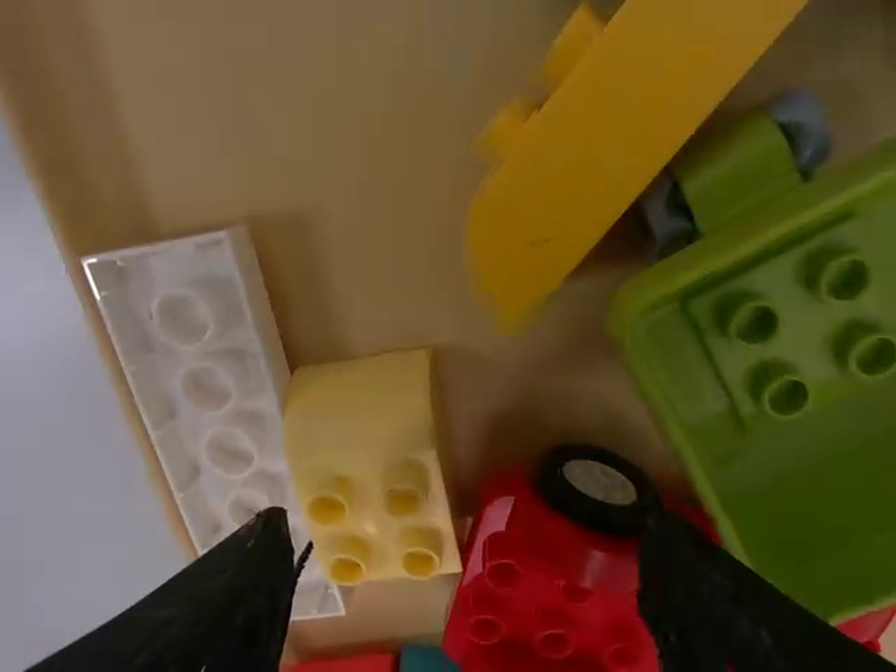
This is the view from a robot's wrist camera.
What's the spacing between the jaw tips and the pale yellow brick at column 367, row 436? Round it. Write numbers in words.
three centimetres

Tell me the gap between the fingertips and the white brick at column 203, row 380. Round it. Write numbers in words.
seven centimetres

